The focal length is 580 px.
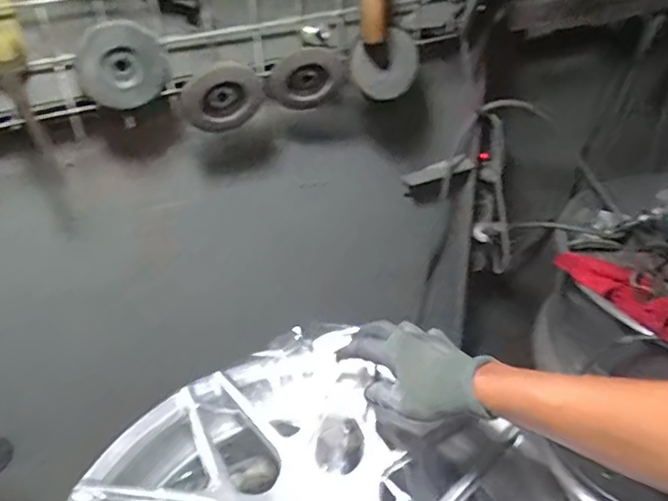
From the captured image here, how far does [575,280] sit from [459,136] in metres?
0.254

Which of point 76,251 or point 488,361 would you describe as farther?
point 76,251

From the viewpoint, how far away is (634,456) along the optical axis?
40.5 centimetres

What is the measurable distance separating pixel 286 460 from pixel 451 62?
527 mm

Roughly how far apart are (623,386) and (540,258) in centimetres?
61.2

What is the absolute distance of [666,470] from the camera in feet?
1.286

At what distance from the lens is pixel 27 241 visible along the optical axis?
70.1 cm

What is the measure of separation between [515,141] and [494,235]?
15.6 centimetres

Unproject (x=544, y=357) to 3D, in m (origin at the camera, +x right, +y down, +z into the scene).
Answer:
(0.336, 0.170, 0.925)

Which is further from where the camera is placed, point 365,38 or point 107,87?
point 365,38

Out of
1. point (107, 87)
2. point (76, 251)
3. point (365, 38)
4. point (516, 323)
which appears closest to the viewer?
point (107, 87)

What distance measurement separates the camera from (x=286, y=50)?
0.665m

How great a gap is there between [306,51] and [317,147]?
0.167 meters

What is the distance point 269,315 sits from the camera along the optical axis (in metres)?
0.935

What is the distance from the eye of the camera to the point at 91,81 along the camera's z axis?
1.921 feet

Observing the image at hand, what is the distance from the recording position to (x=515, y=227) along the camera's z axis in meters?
0.879

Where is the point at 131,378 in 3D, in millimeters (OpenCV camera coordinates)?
(-294, 187, 842)

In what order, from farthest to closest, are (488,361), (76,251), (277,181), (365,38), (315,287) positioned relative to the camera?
(315,287) > (277,181) > (76,251) > (365,38) > (488,361)

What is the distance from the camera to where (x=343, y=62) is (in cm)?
68.0

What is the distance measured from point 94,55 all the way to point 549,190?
769 mm

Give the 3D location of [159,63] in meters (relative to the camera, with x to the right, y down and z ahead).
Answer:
(-0.183, -0.195, 0.606)

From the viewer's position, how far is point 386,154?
822 millimetres

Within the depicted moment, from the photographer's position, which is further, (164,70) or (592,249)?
(592,249)
